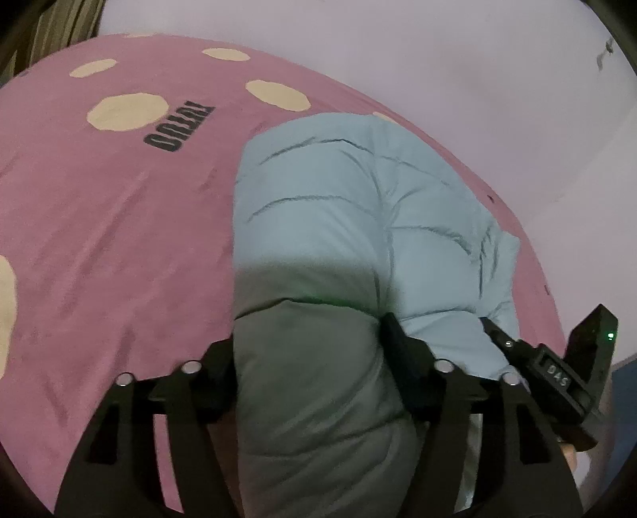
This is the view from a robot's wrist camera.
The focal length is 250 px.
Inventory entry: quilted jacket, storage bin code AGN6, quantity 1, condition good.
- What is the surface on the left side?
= It is a pink fabric cover with cream spots.
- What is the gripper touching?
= It is touching a light blue-grey quilted, puffy fabric item.
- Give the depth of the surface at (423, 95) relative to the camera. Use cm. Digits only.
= 49.1
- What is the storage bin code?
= AGN6
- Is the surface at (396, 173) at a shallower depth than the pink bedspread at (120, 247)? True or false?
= false
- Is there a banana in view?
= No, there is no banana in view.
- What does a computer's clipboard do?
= It temporarily holds copied or cut data so it can be pasted elsewhere.
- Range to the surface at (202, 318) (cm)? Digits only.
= 11.4
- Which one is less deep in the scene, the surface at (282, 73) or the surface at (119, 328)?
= surface at (119, 328)
